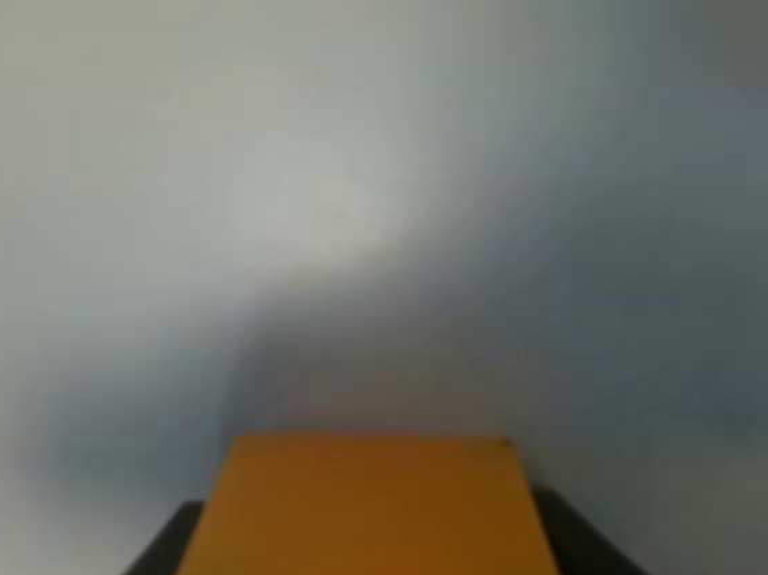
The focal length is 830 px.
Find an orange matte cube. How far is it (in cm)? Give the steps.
Position in the image: (338, 544)
Opposite edges: (191, 544), (547, 544)
Size in pixels = 547 - 191 = 356 px
Real size ≈ 4.1 cm
Distance = focal length * real size / size in pixels = 830 * 4.1 / 356 = 9.6 cm
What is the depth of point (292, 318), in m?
0.12
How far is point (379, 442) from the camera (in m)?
0.12
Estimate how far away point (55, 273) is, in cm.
11.9
